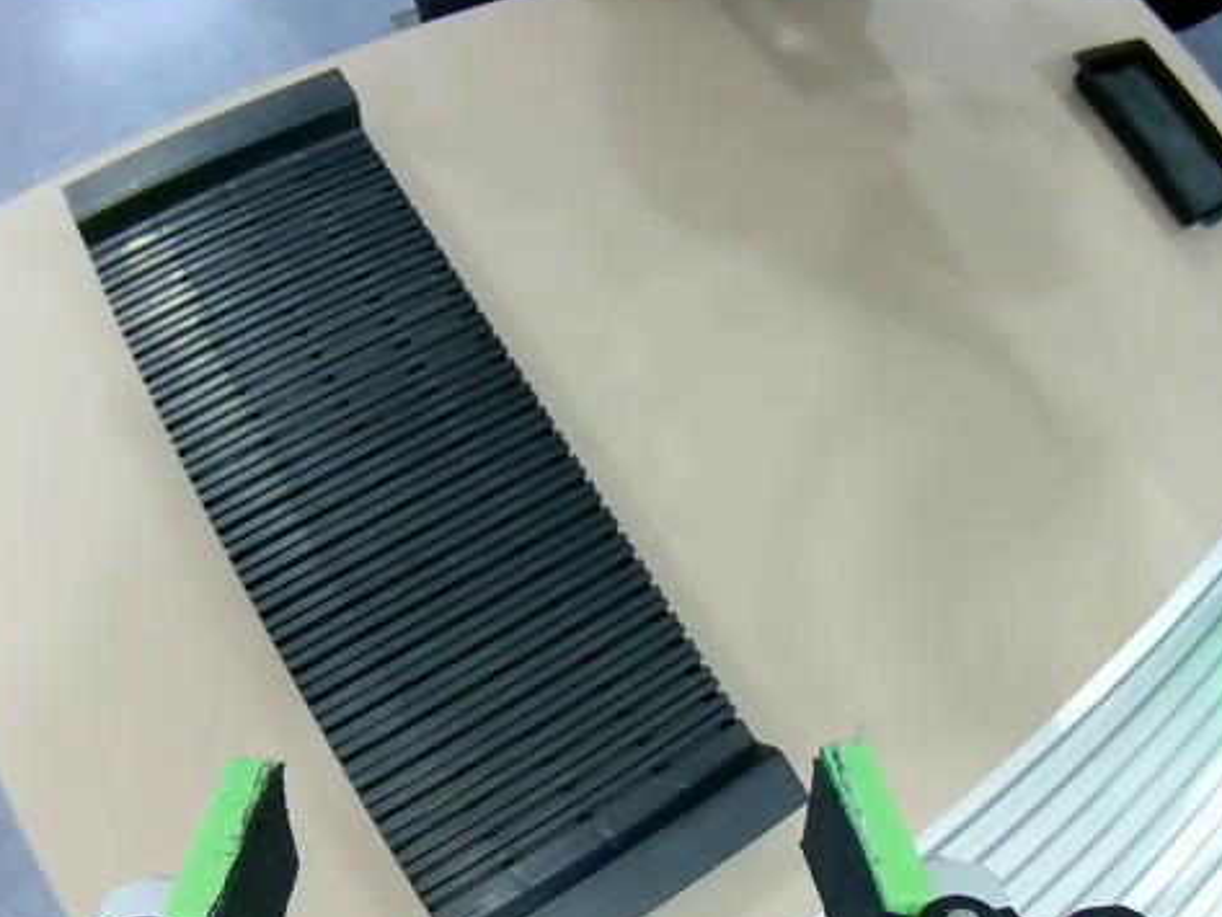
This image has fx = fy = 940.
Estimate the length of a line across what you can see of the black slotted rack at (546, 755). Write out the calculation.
Real size ≈ 17.6 cm
Edges: (259, 612), (554, 426)
Size in pixels = √((554 − 259)² + (612 − 426)²) = 349 px
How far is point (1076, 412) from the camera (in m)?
0.573
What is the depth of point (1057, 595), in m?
0.528
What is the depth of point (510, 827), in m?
0.417
